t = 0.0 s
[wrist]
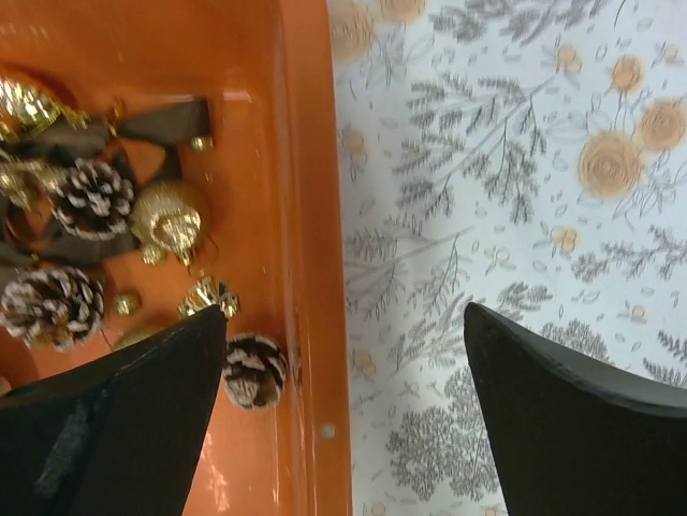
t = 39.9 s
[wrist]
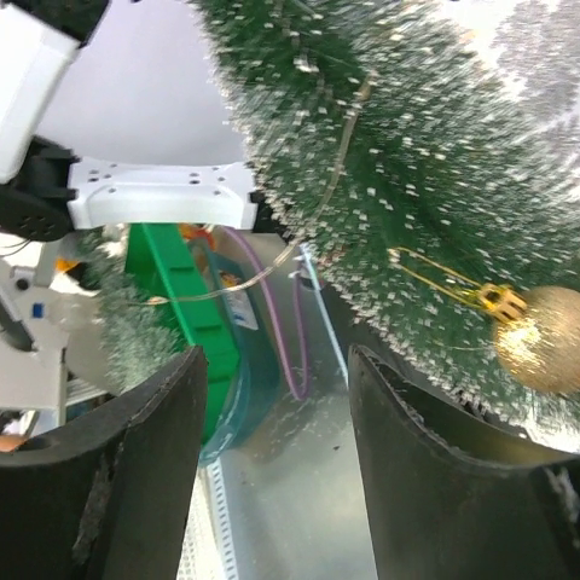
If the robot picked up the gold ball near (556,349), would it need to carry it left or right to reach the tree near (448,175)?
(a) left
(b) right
a
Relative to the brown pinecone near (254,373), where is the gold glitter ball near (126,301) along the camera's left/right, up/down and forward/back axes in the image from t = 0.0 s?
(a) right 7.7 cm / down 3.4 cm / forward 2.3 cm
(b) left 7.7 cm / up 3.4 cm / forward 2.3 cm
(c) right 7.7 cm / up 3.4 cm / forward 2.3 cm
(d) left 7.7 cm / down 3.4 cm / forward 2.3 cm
b
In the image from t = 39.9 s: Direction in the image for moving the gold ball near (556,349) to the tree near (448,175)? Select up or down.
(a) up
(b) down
a
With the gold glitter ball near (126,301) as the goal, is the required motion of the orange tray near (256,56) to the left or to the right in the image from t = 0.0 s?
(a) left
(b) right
a
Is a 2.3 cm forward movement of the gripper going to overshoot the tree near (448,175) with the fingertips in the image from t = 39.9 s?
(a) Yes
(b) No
b
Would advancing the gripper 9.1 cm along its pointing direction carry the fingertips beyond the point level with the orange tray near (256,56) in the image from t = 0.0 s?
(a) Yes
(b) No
b
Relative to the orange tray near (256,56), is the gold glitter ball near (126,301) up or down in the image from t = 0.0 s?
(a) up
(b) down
b
